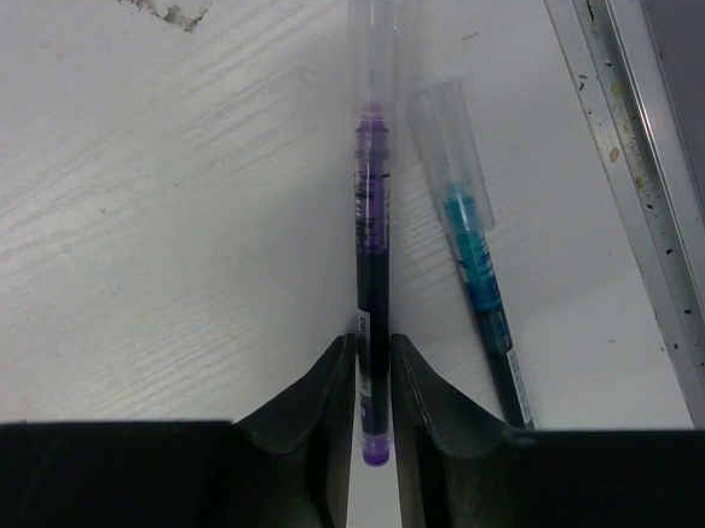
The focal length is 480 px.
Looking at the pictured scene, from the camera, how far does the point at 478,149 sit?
13.4 cm

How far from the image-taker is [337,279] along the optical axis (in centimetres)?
14.5

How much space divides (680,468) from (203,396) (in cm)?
14.6

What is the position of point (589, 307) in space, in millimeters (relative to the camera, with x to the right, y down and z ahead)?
(79, 14, 153)

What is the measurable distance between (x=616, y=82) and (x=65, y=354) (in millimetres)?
185

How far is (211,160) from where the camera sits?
131 mm

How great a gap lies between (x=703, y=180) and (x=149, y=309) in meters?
0.184

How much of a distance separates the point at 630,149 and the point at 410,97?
0.075m

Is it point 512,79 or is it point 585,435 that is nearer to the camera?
point 585,435

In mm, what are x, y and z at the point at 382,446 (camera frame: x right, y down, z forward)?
(10, 59, 152)

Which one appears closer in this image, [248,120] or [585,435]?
[585,435]

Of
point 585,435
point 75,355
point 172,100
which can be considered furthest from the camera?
point 75,355

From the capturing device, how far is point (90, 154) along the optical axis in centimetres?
12.9

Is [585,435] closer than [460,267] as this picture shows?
Yes

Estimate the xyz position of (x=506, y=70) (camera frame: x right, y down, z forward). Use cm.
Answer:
(4.2, -5.3, 12.8)

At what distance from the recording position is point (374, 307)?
5.33 inches

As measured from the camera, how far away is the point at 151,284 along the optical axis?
0.142 m

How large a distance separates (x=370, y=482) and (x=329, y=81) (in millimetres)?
137

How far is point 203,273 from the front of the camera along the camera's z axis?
0.466 feet

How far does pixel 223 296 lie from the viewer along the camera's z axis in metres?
0.145

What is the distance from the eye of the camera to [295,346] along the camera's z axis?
152 mm

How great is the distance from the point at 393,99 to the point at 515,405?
106 millimetres

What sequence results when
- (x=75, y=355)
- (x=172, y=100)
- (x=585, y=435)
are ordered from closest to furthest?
(x=585, y=435)
(x=172, y=100)
(x=75, y=355)
